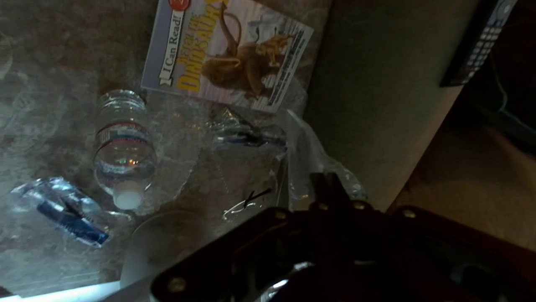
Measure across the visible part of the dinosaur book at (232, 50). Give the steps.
Physical span ≈ 22.1 cm
Edge pixels: (152, 35), (298, 63)
Apparent span = √((298 − 152)² + (63 − 35)²) = 149 px
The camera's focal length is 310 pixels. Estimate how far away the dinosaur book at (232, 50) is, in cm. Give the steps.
Depth = focal length × physical span / apparent span = 310 × 22.1 / 149 = 46.0 cm
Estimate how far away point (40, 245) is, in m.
0.523
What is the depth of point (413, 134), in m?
0.516
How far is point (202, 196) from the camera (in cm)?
59.8
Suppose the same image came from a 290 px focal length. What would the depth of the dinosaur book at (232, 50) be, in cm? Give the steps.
Depth = focal length × physical span / apparent span = 290 × 22.1 / 149 = 43.0 cm
